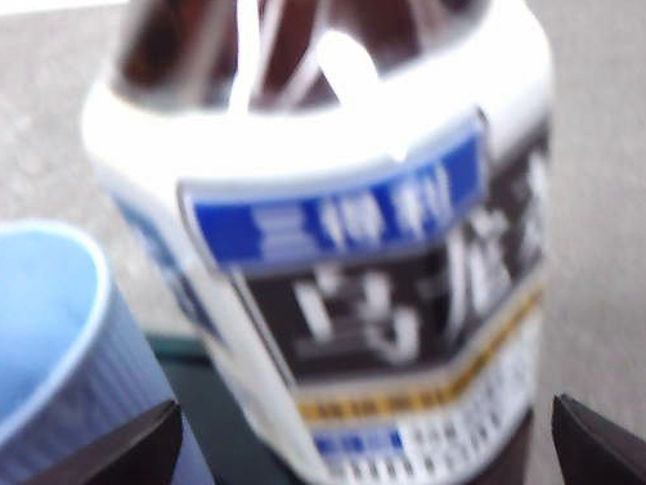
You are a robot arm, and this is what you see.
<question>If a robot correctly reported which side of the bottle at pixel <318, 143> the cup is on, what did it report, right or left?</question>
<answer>left</answer>
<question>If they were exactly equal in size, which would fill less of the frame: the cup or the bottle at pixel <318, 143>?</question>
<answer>the cup</answer>
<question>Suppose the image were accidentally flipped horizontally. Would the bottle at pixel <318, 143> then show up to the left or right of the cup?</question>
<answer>left</answer>
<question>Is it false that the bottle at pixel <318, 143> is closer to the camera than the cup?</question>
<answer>no</answer>
